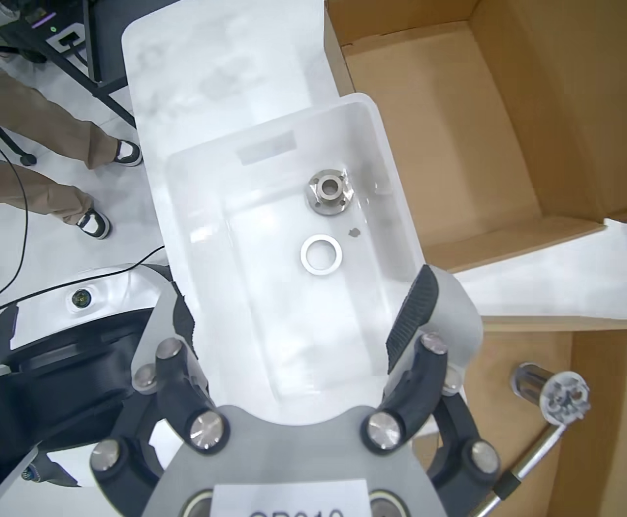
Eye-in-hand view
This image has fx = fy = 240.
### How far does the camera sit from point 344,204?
0.281m

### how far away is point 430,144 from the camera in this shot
0.280m

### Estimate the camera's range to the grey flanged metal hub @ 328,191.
0.280m

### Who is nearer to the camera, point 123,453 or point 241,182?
point 123,453

